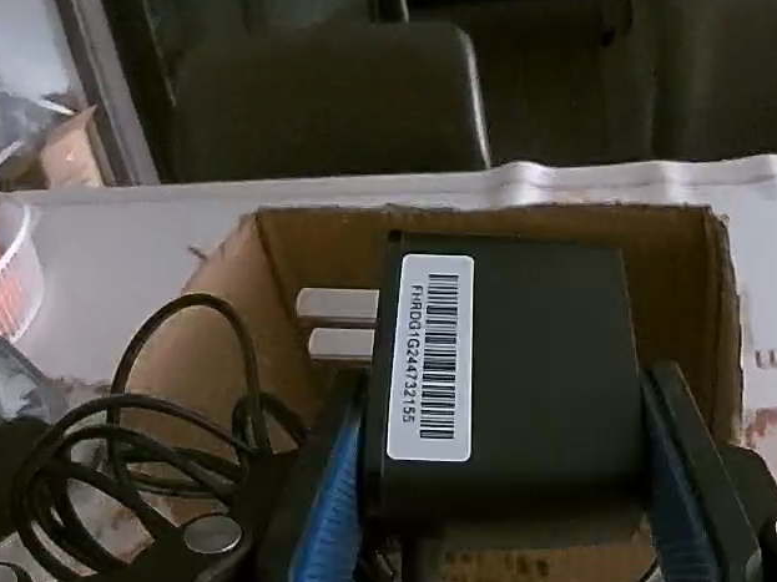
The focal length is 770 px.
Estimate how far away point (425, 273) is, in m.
0.13
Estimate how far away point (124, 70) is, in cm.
178.3
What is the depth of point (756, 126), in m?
0.81
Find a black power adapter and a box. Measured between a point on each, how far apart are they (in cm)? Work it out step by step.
Black power adapter: at (506, 379), depth ≈ 11.1 cm
Box: at (278, 251), depth ≈ 38.7 cm
Offset in the image plane ≈ 11.7 cm
Depth offset = 38.7 − 11.1 = 27.6 cm
Distance = √(offset in the image plane² + depth offset²) = √(11.7² + 27.6²) = 30.0 cm
